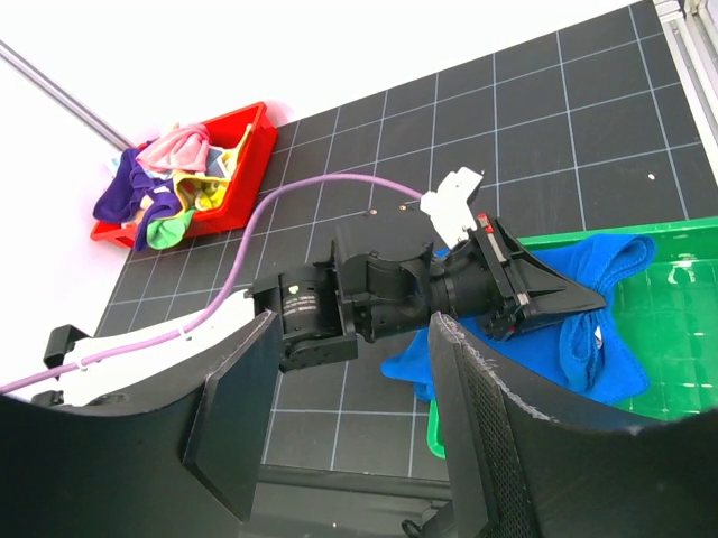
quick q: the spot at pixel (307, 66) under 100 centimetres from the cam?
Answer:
yep
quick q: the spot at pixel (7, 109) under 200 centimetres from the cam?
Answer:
yep
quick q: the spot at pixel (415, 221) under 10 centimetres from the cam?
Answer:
nope
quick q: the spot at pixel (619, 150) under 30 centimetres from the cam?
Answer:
nope
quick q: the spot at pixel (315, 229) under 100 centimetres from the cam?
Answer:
yep
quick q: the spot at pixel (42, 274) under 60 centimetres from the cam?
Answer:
nope
